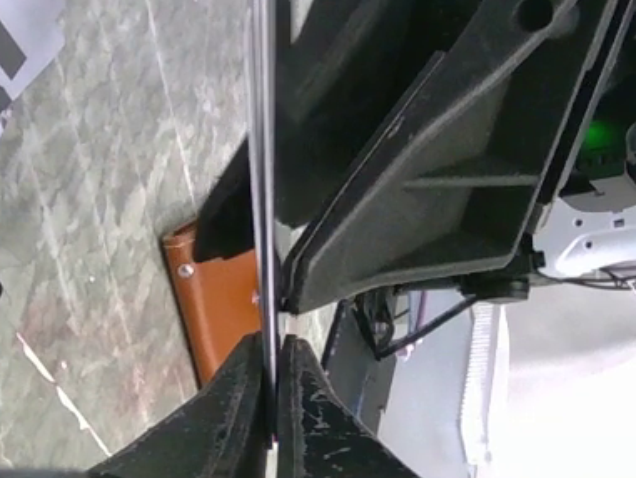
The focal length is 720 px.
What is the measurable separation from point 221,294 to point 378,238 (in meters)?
0.207

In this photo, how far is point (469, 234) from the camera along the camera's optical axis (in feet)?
0.607

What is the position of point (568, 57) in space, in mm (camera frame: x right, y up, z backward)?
(59, 42, -171)

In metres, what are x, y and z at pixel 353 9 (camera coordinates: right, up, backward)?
(0.008, 0.051, -0.164)

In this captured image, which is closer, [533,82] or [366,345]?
[533,82]

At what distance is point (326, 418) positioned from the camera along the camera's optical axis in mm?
96

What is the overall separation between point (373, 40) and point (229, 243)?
0.057m

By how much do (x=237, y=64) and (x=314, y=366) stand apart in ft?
1.068

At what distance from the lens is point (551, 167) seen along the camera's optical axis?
197mm

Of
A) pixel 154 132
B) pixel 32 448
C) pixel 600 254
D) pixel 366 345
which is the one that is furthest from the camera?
pixel 366 345

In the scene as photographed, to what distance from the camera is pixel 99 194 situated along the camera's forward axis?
29.1cm

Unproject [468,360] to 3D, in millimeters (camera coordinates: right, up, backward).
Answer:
(214, -173, -1027)

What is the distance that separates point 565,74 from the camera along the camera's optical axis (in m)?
0.172

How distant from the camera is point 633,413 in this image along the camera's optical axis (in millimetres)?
1300

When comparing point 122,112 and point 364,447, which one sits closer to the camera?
point 364,447

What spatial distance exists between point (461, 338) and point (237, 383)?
93.5 cm

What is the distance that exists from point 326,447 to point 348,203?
0.213ft

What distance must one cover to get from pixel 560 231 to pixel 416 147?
0.433m

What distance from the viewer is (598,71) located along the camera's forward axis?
0.620 feet

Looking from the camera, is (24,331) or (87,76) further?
(87,76)

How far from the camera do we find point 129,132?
1.031 ft

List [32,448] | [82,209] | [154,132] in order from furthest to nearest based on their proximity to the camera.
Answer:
[154,132] → [82,209] → [32,448]

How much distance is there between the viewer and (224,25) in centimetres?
40.9
